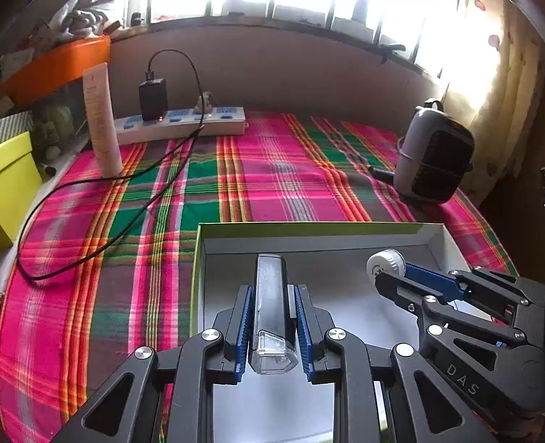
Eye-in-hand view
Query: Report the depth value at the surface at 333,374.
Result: Roughly 6.2 cm
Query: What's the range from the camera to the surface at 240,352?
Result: Roughly 7.2 cm
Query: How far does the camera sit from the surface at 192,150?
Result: Roughly 28.5 cm
